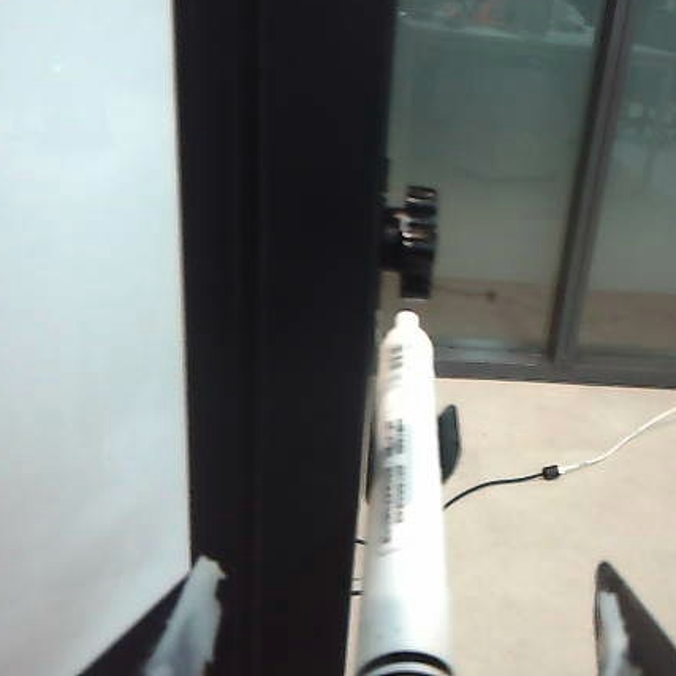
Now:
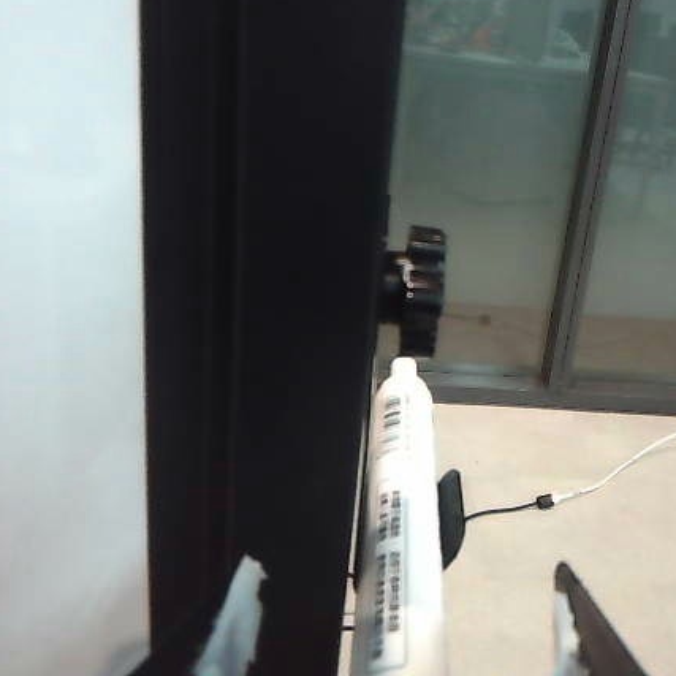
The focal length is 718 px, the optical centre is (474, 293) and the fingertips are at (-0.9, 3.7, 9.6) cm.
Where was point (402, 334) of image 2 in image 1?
[402, 280]
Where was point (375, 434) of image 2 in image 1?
[381, 376]
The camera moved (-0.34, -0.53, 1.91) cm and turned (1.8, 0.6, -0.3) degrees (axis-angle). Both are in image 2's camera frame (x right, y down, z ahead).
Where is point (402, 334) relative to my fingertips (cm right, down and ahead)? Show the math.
In image 1: (402, 280)
Lens distortion: small
With the camera's turn undone = (402, 280) rotated by (-1.8, -0.6, 0.3) degrees = (394, 302)
Shift in y = 302 - 334 = -32 px
Pixels from centre = 302 - 293 = 9 px
Depth = (focal length * move down - pixels from centre * move ahead) / shift = (718 * (-0.53) - 9 * 1.91) / (-32) = (-380.54 - 17.19) / (-32) = -397.73 / (-32) = 12.4 cm
Right of the camera = (x - centre x) * depth / focal length = (402 - 474) * 12.4 / 718 = -1.2 cm
Down from the camera = (y - centre y) * depth / focal length = (334 - 293) * 12.4 / 718 = 0.7 cm
From the fingertips = (right, down, depth) - fingertips = (-1.2, 0.7, 12.4) - (-0.9, 3.7, 9.6) = (-0.3, -3.0, 2.8) cm
If I closed now, would that point be between the fingertips? no
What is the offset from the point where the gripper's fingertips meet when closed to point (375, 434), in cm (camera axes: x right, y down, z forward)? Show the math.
In image 1: (381, 376)
Lens distortion: small
With the camera's turn undone = (381, 376) rotated by (-1.8, -0.6, 0.3) degrees = (372, 399)
Shift in y = 399 - 434 = -35 px
Pixels from centre = 399 - 293 = 106 px
Depth = (focal length * move down - pixels from centre * move ahead) / shift = (718 * (-0.53) - 106 * 1.91) / (-35) = (-380.54 - 202.46) / (-35) = -583 / (-35) = 16.7 cm
Right of the camera = (x - centre x) * depth / focal length = (375 - 474) * 16.7 / 718 = -2.3 cm
Down from the camera = (y - centre y) * depth / focal length = (434 - 293) * 16.7 / 718 = 3.3 cm
From the fingertips = (right, down, depth) - fingertips = (-2.3, 3.3, 16.7) - (-0.9, 3.7, 9.6) = (-1.4, -0.4, 7.1) cm
If I closed now, would that point be between the fingertips? no
